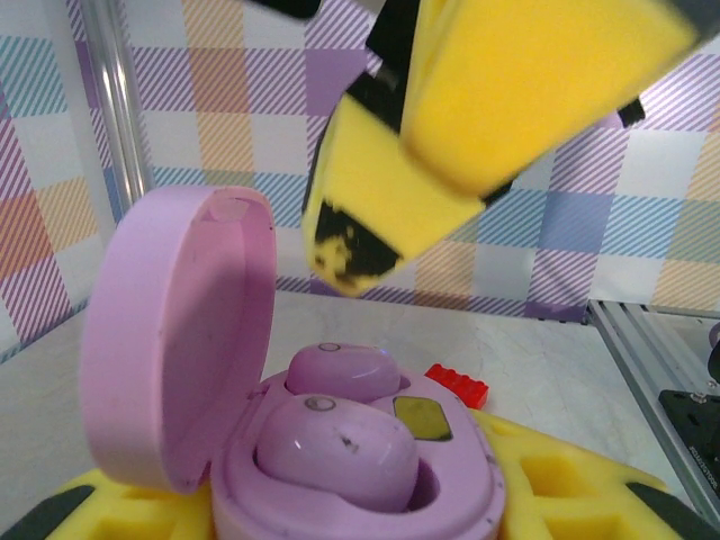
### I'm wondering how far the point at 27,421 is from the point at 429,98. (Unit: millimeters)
Roughly 519mm in a straight line.

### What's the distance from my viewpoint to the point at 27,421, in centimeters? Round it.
Depth: 43cm.

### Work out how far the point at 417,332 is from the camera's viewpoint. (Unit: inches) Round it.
Estimated at 23in.

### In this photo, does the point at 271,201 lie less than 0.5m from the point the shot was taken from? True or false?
False.

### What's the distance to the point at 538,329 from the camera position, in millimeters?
Close to 597mm.

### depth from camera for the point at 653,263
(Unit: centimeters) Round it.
Maybe 63cm.

